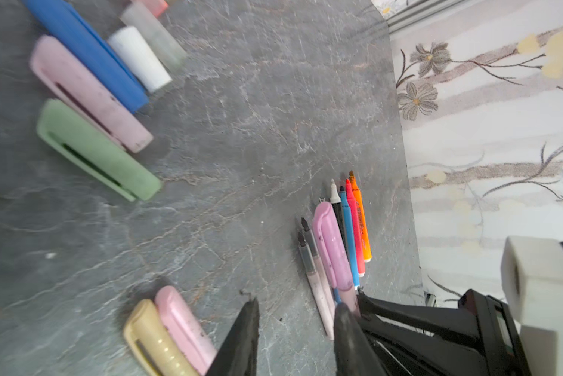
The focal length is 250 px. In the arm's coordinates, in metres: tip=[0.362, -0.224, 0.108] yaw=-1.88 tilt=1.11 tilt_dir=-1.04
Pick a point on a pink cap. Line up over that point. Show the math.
Pink cap: pixel (188, 335)
Where the gripper would land: (180, 289)
Gap right in the picture: about 0.006 m
Gap up in the picture: about -0.022 m
Picture right, in the arm's axes = (cos(yaw), sin(yaw)) = (cos(-1.88), sin(-1.88)) = (-0.304, -0.953)
Picture up, in the arm's axes = (-sin(yaw), cos(yaw)) = (0.953, -0.304)
Move = gap right * picture right + gap up * picture up = 0.006 * (-0.304, -0.953) + (-0.022) * (0.953, -0.304) = (-0.023, 0.001) m
Target = tip + move = (0.362, -0.224) + (-0.023, 0.001) = (0.339, -0.223) m
Distance to move = sqrt((-0.023)^2 + 0.001^2) = 0.023 m
Lined up to begin with (within 0.02 m)? 0.023 >= 0.02, so no
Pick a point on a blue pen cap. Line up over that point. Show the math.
Blue pen cap: pixel (53, 12)
Where the gripper would land: (180, 289)
Gap right in the picture: about -0.075 m
Gap up in the picture: about 0.117 m
Picture right, in the arm's axes = (cos(yaw), sin(yaw)) = (cos(-1.88), sin(-1.88)) = (-0.304, -0.953)
Picture up, in the arm's axes = (-sin(yaw), cos(yaw)) = (0.953, -0.304)
Move = gap right * picture right + gap up * picture up = -0.075 * (-0.304, -0.953) + 0.117 * (0.953, -0.304) = (0.134, 0.036) m
Target = tip + move = (0.362, -0.224) + (0.134, 0.036) = (0.496, -0.188) m
Distance to move = sqrt(0.134^2 + 0.036^2) = 0.139 m
Lined up to begin with (within 0.02 m)? 0.139 >= 0.02, so no
